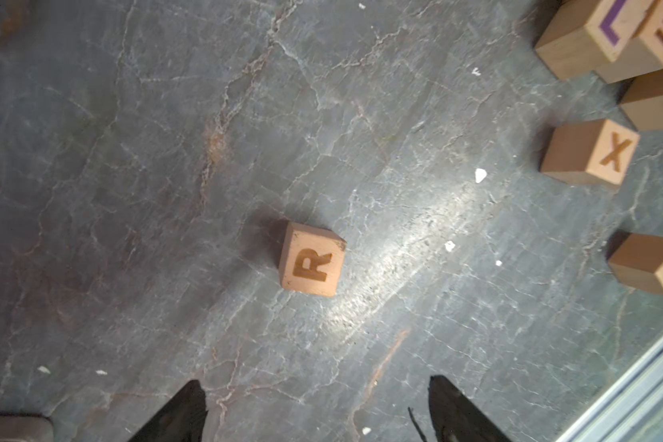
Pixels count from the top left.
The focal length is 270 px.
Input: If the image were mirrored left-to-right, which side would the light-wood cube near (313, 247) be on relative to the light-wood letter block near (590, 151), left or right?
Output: right
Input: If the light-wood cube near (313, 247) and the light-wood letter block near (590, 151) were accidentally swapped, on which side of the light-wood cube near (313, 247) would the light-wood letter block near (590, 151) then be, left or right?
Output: left
